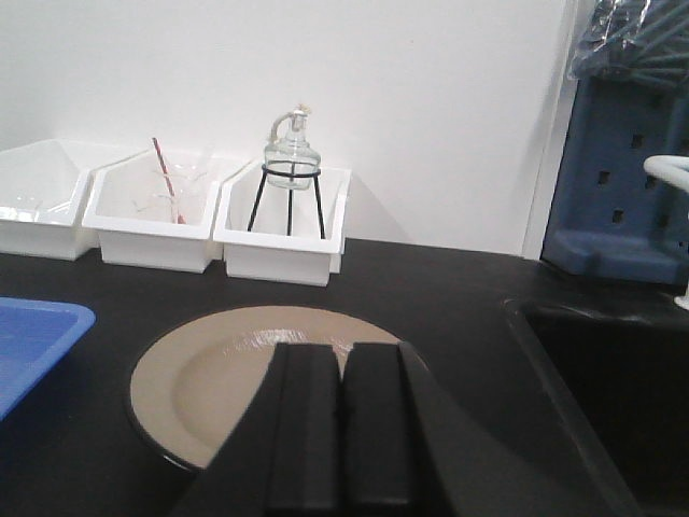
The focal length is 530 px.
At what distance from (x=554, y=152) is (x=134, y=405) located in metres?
0.684

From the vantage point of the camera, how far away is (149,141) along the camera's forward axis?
2.771 ft

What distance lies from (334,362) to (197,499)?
0.043 meters

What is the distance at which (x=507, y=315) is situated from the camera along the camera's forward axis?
64.0 cm

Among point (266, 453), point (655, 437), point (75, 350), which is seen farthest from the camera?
point (655, 437)

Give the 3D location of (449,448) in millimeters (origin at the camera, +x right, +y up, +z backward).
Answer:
(15, -30, -78)

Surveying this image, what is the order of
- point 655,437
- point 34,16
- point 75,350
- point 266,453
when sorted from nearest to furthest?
1. point 266,453
2. point 75,350
3. point 655,437
4. point 34,16

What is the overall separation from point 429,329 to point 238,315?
0.221 metres

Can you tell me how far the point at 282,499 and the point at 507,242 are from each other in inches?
32.90

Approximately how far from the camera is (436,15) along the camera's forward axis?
766 mm

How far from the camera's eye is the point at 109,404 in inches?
16.52

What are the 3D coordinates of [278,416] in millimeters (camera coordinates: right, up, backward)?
(-11, -29, -88)

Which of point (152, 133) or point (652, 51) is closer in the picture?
point (652, 51)

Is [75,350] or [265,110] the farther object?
[265,110]

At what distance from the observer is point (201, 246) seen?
26.07 inches

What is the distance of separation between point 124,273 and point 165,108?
29.3 centimetres

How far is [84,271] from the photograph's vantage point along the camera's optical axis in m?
0.658

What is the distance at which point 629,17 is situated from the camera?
0.678 m

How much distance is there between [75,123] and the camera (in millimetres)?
839

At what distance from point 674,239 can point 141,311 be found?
75.1 cm

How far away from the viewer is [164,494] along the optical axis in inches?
13.45

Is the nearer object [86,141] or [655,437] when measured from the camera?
[655,437]

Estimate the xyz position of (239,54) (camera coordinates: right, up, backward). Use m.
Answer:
(-0.154, 0.279, -0.796)
